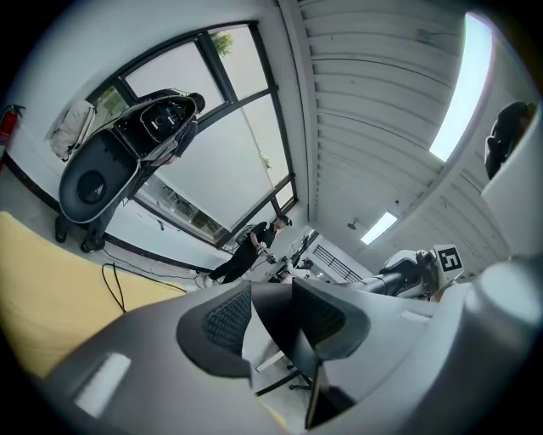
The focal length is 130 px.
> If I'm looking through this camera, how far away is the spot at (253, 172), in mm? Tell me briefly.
Measured from the camera, the spot at (253, 172) is 2008 mm away.
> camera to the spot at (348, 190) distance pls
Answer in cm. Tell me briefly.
From the lens, the spot at (348, 190) is about 224.3 cm away.
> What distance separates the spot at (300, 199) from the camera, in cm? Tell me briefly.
Relative to the camera, the spot at (300, 199) sits at a depth of 342.3 cm.
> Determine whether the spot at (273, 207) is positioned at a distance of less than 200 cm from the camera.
No
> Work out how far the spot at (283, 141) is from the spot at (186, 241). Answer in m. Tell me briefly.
The Euclidean distance from the spot at (283, 141) to the spot at (186, 241) measures 2.168 m.
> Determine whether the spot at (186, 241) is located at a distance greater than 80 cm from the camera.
Yes
